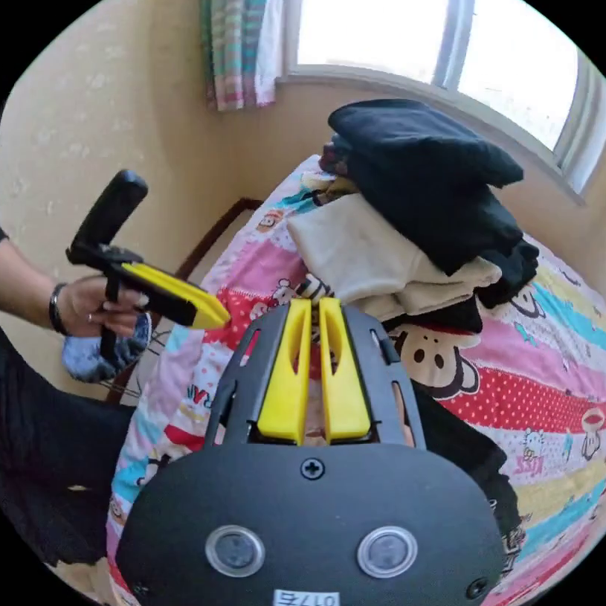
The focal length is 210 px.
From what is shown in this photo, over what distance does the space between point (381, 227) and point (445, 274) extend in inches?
3.87

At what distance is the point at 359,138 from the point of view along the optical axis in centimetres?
24.9

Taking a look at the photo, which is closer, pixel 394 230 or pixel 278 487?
pixel 278 487

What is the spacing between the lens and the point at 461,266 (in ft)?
0.655

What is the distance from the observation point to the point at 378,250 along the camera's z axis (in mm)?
233

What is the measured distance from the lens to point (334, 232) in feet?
0.924

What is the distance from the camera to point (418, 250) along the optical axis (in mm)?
212

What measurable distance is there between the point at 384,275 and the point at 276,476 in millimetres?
214

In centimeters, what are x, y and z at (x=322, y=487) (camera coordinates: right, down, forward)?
(0.4, 4.5, 3.8)

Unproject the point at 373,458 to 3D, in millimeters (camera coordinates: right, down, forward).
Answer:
(18, 41, 43)

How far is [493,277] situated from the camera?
203mm

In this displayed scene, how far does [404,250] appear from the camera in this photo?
0.219 metres

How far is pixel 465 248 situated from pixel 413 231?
2.64 inches

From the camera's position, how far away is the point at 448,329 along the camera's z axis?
0.233 meters

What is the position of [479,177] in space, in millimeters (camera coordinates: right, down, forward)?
(187, -137, 148)

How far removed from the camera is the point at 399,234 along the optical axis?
0.765ft

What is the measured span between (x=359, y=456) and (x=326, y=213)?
1.042ft

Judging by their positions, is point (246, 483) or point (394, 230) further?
point (394, 230)

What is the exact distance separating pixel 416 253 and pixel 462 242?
2.19 inches

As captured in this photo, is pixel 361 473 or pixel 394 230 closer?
pixel 361 473

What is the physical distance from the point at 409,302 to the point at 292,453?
8.28 inches
